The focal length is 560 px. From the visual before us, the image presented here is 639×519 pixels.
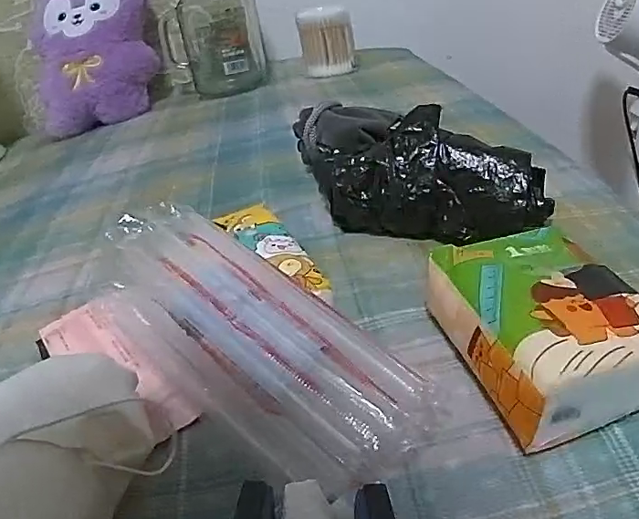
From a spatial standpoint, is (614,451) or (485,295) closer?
(614,451)

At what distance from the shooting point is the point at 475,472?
0.133 metres

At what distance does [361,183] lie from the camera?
0.240 metres

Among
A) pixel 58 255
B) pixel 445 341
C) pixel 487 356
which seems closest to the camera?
pixel 487 356

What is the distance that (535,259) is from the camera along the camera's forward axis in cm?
16.4

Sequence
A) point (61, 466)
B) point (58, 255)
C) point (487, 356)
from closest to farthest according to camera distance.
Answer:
point (61, 466)
point (487, 356)
point (58, 255)

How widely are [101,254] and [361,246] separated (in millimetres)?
140

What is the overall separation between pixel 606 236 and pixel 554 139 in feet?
1.965

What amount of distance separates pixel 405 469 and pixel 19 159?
1.869 feet

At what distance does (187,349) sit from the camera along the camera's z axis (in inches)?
5.84

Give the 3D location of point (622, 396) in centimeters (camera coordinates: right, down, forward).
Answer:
(8.1, 3.3, 13.2)

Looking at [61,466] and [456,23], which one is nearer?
[61,466]

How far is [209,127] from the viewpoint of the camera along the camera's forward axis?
0.465 m

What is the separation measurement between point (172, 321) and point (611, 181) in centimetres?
82.0

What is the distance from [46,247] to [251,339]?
227 millimetres

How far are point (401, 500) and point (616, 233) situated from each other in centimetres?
16.2

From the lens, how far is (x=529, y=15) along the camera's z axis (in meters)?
0.665

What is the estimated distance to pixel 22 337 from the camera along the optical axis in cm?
22.9

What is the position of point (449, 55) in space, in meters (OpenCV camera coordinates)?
(0.166, -0.270, 0.687)

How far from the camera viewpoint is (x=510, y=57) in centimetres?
69.2

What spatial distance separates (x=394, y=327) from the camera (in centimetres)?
19.0

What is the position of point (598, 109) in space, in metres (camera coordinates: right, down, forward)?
(0.402, -0.234, 0.734)

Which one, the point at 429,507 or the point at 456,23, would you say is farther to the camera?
the point at 456,23
